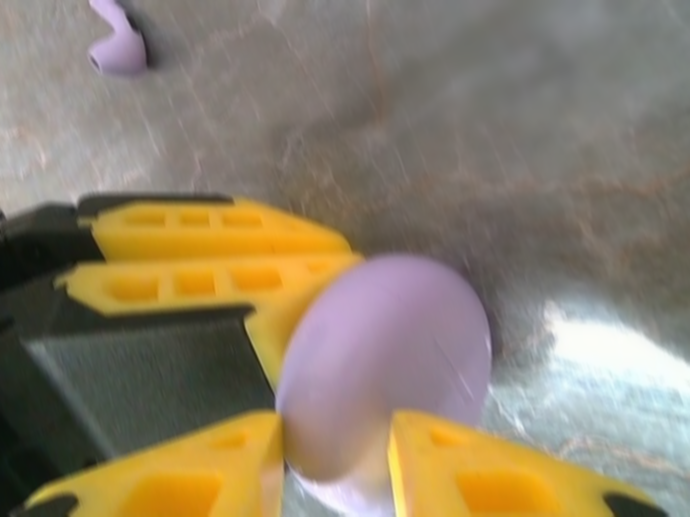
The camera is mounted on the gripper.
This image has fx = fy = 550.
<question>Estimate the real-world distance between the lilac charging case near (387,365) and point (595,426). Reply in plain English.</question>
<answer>About 1.9 in apart.</answer>
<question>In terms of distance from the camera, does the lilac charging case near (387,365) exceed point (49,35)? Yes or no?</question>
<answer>no</answer>
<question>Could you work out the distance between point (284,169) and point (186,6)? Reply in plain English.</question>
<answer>Looks like 2.1 in.</answer>
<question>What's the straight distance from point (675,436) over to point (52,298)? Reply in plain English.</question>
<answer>Just about 4.5 in.</answer>
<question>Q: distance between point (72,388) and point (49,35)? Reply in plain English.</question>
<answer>Best guess: 7.0 in.</answer>
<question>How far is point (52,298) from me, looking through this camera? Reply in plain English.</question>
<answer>Somewhere near 3.9 in.</answer>
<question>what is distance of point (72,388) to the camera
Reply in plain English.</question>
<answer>Approximately 3.7 in.</answer>
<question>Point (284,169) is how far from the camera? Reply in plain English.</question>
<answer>5.7 in, roughly.</answer>
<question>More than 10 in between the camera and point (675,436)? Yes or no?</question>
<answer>no</answer>
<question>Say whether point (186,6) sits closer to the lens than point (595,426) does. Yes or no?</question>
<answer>no</answer>
